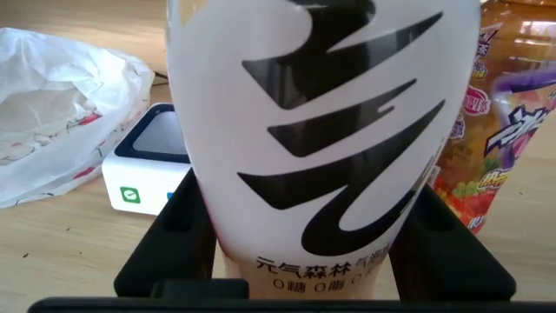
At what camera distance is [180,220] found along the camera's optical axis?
0.279 feet

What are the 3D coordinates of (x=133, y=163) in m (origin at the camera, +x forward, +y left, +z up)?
(0.249, 0.127, -0.006)

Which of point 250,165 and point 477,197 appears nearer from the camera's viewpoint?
point 250,165

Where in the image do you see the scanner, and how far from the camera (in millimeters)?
(143,165), 247 millimeters

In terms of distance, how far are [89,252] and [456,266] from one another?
0.273m

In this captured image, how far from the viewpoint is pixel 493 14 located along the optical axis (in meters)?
0.168

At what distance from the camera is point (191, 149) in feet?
0.228

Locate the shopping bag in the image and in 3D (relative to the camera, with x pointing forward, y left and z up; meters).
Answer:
[61,104], at (0.453, 0.346, 0.082)

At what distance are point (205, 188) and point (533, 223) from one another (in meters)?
0.333

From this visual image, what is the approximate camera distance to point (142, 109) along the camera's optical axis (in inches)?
15.56

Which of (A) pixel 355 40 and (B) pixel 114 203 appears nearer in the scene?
(A) pixel 355 40

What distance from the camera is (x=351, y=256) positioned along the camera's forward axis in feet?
0.247

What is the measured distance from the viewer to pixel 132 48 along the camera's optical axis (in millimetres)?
598

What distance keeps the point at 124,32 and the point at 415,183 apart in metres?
0.672

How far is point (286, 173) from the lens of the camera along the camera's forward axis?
60 millimetres

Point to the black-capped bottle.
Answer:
[321,129]

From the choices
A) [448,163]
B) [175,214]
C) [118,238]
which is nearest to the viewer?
[175,214]

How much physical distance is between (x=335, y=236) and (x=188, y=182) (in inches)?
2.13

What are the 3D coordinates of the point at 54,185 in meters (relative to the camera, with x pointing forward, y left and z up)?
(0.288, 0.227, -0.030)

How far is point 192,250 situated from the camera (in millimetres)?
75
